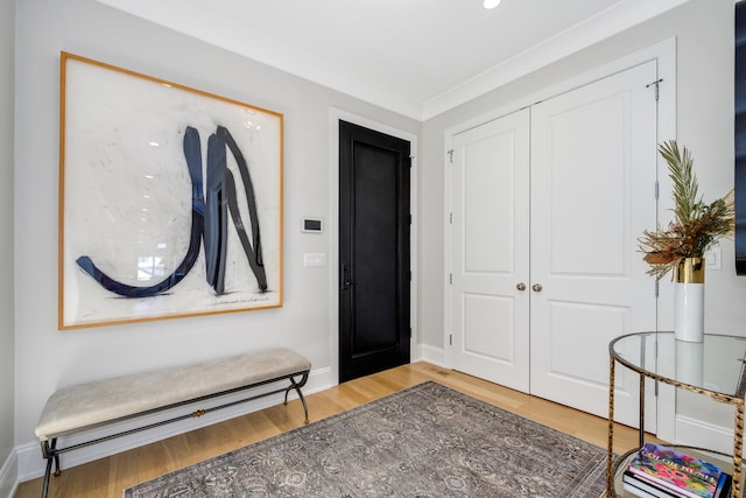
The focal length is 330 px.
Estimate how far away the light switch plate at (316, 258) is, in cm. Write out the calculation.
Opposite edges: (303, 259), (325, 259)
Real size ≈ 19.3 cm
Apparent size = 325 - 303 = 22 px
Depth = focal length × real size / apparent size = 330 × 19.3 / 22 = 289.5 cm
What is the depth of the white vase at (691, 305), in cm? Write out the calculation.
Opposite edges: (689, 257), (689, 342)
Real size ≈ 38.0 cm
Apparent size = 342 - 257 = 85 px
Depth = focal length × real size / apparent size = 330 × 38.0 / 85 = 147.5 cm
